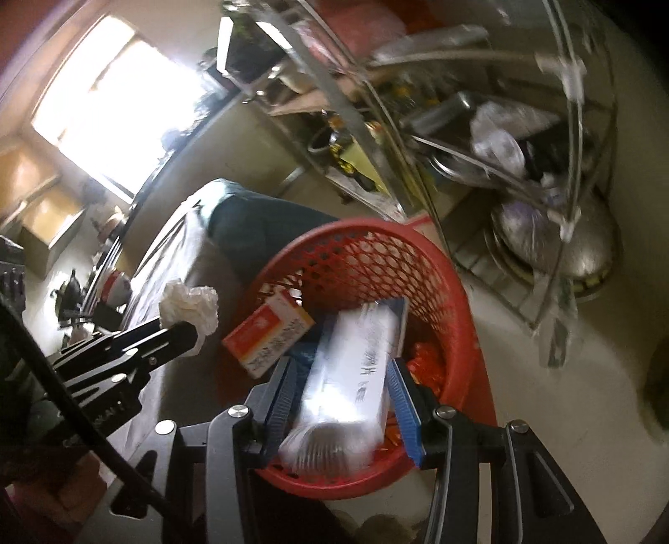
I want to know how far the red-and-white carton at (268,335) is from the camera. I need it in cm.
23.1 centimeters
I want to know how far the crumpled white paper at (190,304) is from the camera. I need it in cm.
15.2 centimeters
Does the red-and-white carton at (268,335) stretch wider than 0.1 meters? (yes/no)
no
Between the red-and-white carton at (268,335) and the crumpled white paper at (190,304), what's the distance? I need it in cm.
9.2 centimeters
